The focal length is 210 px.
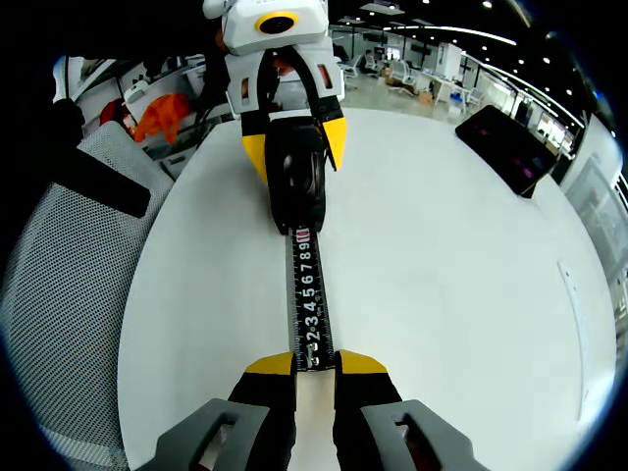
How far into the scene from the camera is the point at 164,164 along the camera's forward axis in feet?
3.63

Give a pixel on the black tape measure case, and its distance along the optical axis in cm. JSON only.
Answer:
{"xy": [296, 181], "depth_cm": 15.4}

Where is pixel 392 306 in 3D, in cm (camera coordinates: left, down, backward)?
(-5.6, 4.3, -14.5)

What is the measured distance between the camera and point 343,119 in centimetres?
15.8

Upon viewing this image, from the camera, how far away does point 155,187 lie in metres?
0.23

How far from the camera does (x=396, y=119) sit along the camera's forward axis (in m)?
0.36

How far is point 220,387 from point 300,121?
217mm

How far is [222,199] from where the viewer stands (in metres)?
0.22

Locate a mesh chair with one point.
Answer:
(69, 255)

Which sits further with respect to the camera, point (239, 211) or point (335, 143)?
point (239, 211)

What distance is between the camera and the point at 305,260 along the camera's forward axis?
0.16 m

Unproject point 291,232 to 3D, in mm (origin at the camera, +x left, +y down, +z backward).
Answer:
(21, -15, -176)

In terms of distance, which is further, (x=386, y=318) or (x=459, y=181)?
(x=459, y=181)

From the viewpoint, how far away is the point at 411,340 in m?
0.13

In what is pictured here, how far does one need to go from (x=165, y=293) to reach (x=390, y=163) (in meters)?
0.30

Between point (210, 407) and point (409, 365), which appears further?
point (409, 365)

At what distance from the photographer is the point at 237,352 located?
0.13m

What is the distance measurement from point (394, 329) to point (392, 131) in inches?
12.94

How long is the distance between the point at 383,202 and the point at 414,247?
0.197ft
